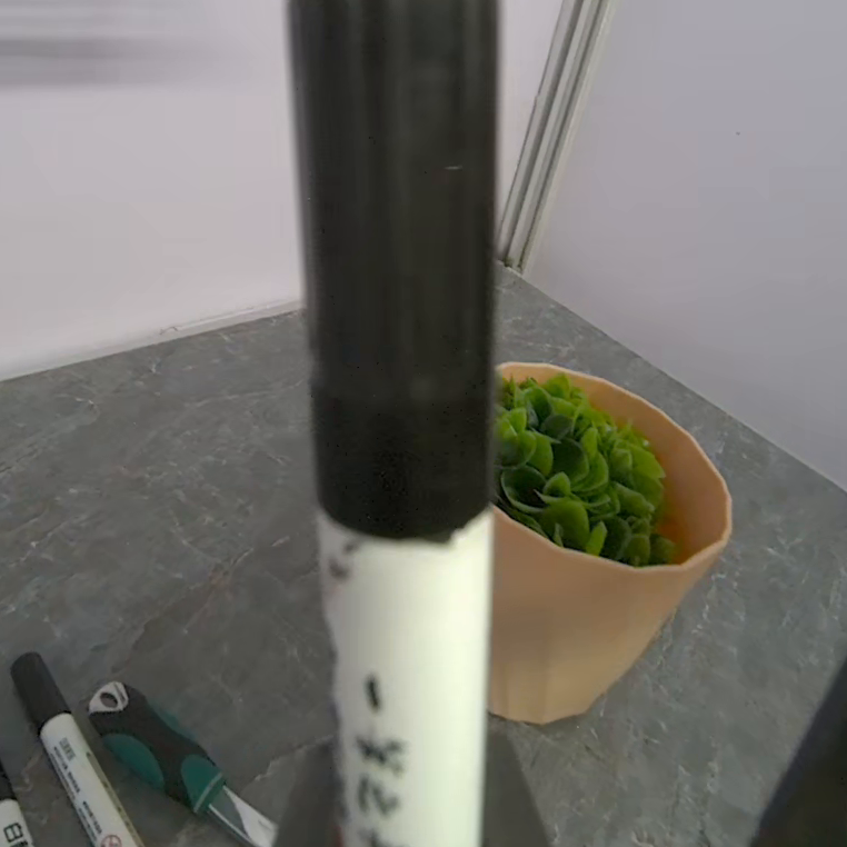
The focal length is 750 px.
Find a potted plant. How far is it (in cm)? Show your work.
Pixel: (611, 489)
Edge pixels: (608, 685), (615, 385)
Apparent size = sqrt((615 - 608)**2 + (685 - 385)**2) = 300 px
True size ~ 13.9 cm
Distance = focal length * true size / apparent size = 750 * 13.9 / 300 = 34.8 cm
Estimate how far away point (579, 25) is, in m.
0.761
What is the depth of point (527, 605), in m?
0.311
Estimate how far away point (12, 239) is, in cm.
48.5
